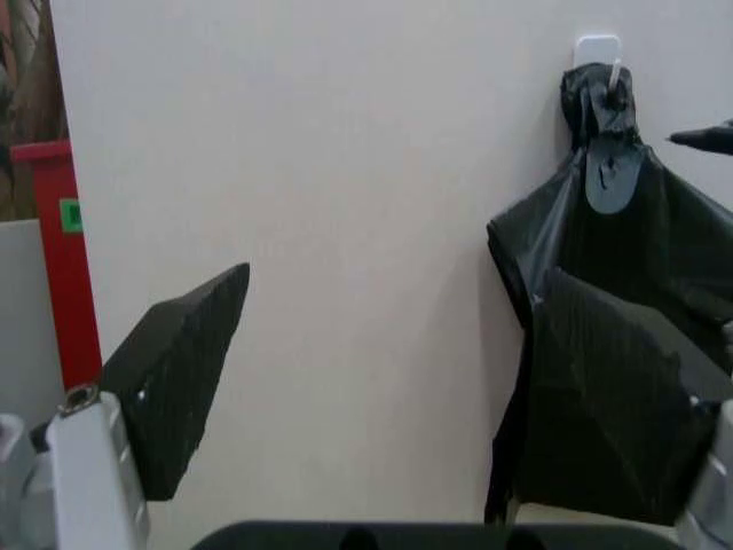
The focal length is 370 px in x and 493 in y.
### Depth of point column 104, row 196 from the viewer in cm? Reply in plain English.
Point column 104, row 196 sits about 42.9 centimetres away.

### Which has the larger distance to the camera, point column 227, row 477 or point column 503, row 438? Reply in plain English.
The farther one is point column 227, row 477.

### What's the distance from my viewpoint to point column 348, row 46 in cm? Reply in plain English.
The camera is 40.8 centimetres from point column 348, row 46.

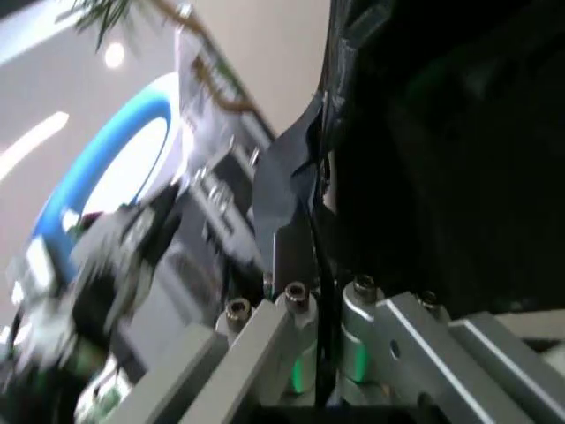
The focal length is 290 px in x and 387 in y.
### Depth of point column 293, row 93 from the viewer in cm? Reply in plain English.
Point column 293, row 93 sits about 62.6 centimetres away.

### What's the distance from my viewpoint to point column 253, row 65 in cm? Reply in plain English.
The camera is 67.9 centimetres from point column 253, row 65.

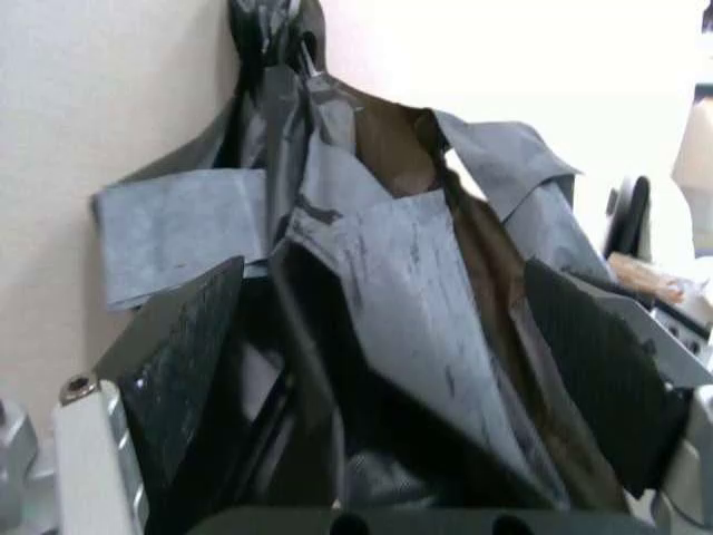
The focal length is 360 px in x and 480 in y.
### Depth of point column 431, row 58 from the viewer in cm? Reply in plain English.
Point column 431, row 58 sits about 47.5 centimetres away.

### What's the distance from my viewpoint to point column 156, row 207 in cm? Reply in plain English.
The camera is 21.1 centimetres from point column 156, row 207.

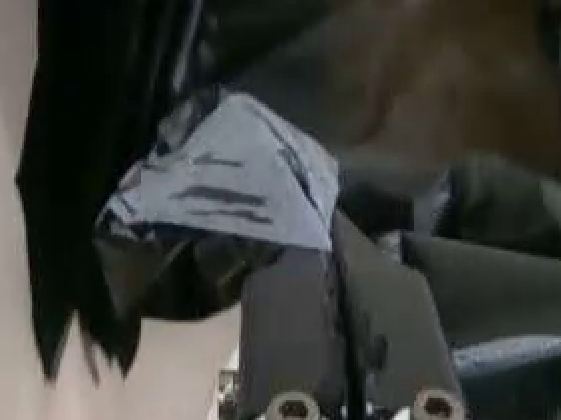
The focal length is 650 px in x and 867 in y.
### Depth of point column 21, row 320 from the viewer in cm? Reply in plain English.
Point column 21, row 320 sits about 46.6 centimetres away.

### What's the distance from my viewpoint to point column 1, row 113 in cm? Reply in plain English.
The camera is 43.0 centimetres from point column 1, row 113.

